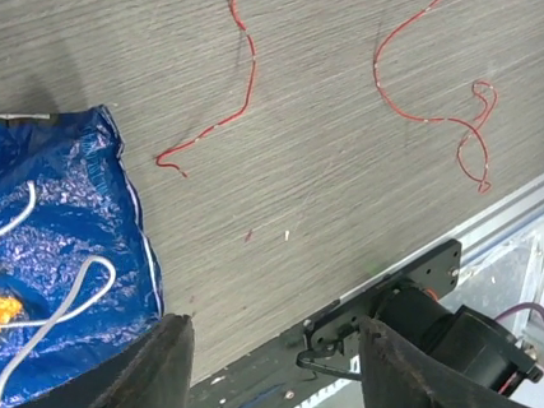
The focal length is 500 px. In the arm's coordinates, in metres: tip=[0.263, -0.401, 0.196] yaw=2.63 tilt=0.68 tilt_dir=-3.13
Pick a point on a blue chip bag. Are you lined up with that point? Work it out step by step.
Blue chip bag: pixel (1, 213)
Where the gripper would land if lowered straight down: (117, 182)
Error right in the image ≈ -0.052 m
Error up in the image ≈ -0.005 m
Image right, in the arm's axes = (cos(yaw), sin(yaw)) = (cos(2.63), sin(2.63)) = (-0.872, 0.490)
Image up, in the arm's axes = (-sin(yaw), cos(yaw)) = (-0.490, -0.872)
Move = error right × image right + error up × image up = -0.052 × (-0.872, 0.490) + (-0.005) × (-0.490, -0.872) = (0.048, -0.021) m
New position = tip + move = (0.263, -0.401) + (0.048, -0.021) = (0.311, -0.422) m
Length of the move = √(0.048² + (-0.021)²) = 0.052 m
Lined up (within 0.02 m)? 0.052 ≥ 0.02, so no
